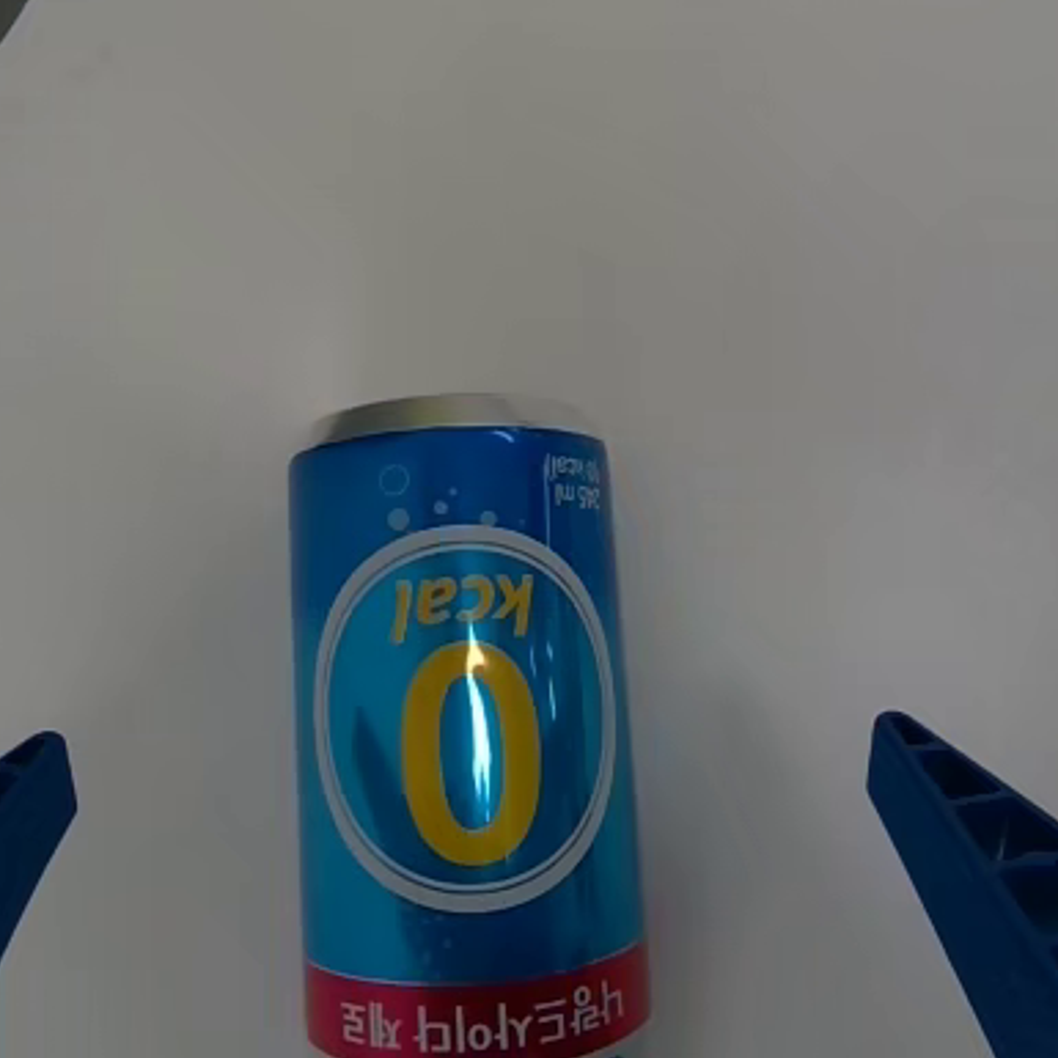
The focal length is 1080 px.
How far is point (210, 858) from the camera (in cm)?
19.8
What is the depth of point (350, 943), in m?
0.15
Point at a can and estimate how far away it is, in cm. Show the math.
Position in the image: (476, 971)
Edges: (303, 869), (635, 855)
Size in pixels = √((635 − 303)² + (869 − 855)²) = 332 px
Real size ≈ 4.8 cm
Depth = focal length × real size / size in pixels = 1080 × 4.8 / 332 = 15.6 cm
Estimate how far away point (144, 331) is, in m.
0.22
